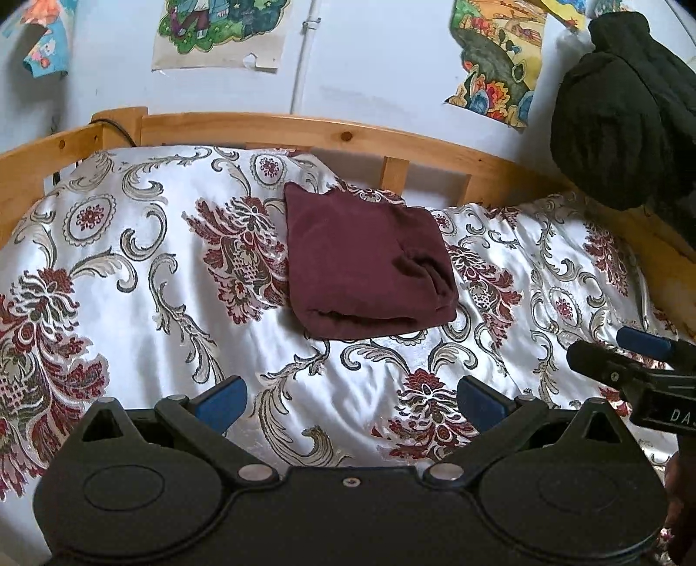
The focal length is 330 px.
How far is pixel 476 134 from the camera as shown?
0.63 m

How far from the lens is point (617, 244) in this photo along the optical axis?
0.53 m

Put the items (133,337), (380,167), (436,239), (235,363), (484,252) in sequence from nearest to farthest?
(133,337)
(235,363)
(436,239)
(484,252)
(380,167)

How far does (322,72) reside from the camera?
50.7 centimetres

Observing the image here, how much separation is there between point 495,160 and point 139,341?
0.69 meters

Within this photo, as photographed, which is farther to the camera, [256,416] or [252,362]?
[252,362]

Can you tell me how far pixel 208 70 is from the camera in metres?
0.45

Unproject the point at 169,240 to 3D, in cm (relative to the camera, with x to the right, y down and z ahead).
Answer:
(-17.8, -5.8, 28.0)

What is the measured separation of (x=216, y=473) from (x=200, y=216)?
0.33 metres

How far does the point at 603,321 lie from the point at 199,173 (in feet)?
2.11

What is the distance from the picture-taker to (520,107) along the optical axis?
0.60 m

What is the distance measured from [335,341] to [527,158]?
0.69 m

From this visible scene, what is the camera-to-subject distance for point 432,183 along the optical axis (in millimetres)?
638

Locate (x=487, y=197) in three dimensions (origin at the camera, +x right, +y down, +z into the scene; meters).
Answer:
(0.299, -0.224, 0.646)

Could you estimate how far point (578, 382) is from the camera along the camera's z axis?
0.34 metres

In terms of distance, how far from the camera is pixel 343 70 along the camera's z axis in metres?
0.51

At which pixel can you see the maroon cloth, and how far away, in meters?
(365, 266), 0.373 meters

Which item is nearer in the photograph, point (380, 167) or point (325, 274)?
point (325, 274)
